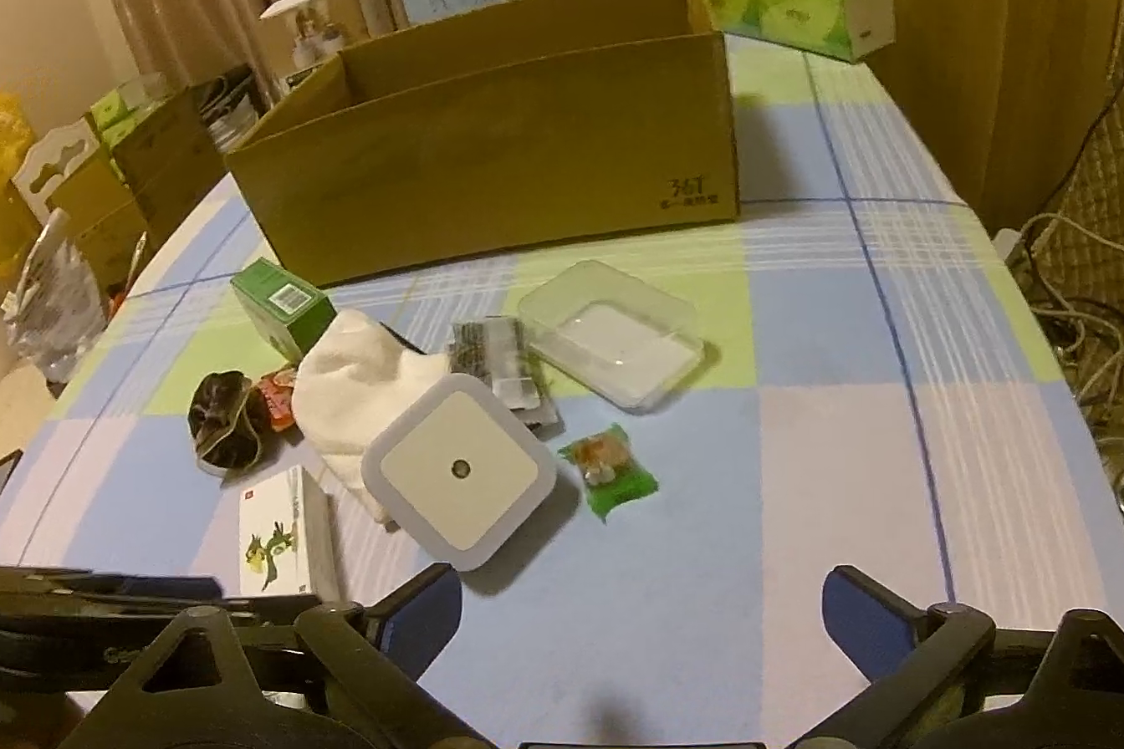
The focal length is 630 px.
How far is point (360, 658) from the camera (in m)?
0.07
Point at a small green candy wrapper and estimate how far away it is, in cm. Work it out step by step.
Position in the image: (610, 472)
Edges: (589, 435), (627, 502)
Span in pixels = √((627 − 589)² + (502 − 435)²) = 77 px
Physical span ≈ 3.3 cm
Distance from the camera = focal length × physical span ÷ span in pixels = 630 × 3.3 ÷ 77 = 27.0 cm
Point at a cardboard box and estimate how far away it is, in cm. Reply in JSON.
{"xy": [510, 138], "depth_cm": 34.0}
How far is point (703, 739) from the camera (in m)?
0.20
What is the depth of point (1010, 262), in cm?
67.2
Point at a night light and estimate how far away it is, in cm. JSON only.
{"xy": [460, 468], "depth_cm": 24.1}
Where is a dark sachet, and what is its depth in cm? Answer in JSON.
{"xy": [498, 364], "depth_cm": 30.2}
